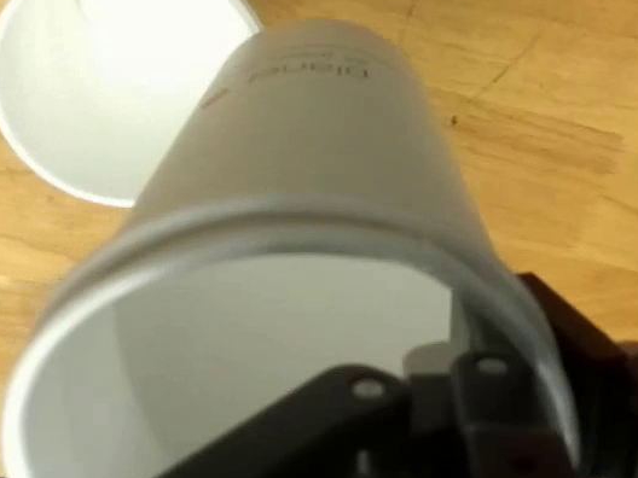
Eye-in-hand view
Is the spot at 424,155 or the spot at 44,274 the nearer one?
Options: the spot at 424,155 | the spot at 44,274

the spot at 424,155

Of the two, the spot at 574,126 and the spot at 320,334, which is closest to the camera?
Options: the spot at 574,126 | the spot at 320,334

the spot at 320,334

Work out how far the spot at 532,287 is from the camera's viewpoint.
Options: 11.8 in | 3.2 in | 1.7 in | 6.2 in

6.2 in

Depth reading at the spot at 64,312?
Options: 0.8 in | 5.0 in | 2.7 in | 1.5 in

5.0 in

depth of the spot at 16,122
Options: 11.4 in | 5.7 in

11.4 in

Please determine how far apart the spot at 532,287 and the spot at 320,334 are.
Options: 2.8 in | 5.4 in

2.8 in

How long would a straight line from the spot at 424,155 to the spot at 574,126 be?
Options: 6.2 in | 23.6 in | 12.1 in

12.1 in

